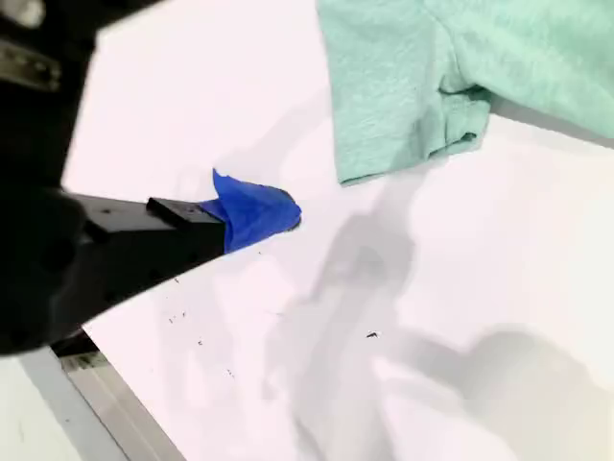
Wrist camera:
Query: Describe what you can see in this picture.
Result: A dark gripper with a taped tip reaches over a pale surface with a few dark marks, near a piece of fabric at the top right.
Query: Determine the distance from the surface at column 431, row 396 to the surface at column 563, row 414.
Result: 41 millimetres.
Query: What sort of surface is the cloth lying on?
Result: A flat white tabletop
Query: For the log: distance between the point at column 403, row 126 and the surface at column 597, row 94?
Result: 60 millimetres.
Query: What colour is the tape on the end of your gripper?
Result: The tape is blue.
